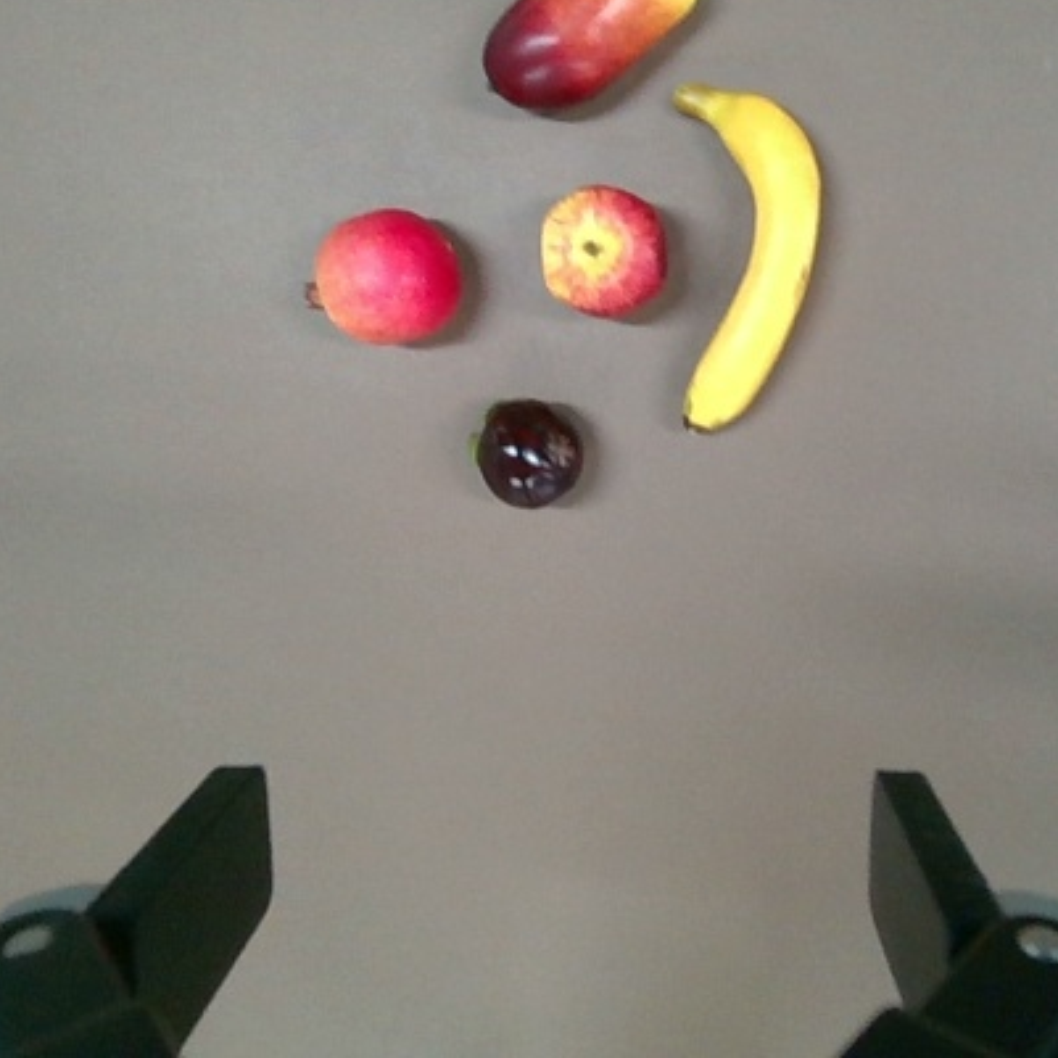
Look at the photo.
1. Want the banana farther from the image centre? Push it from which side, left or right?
Left.
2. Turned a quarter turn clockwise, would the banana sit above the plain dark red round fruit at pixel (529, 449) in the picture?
No.
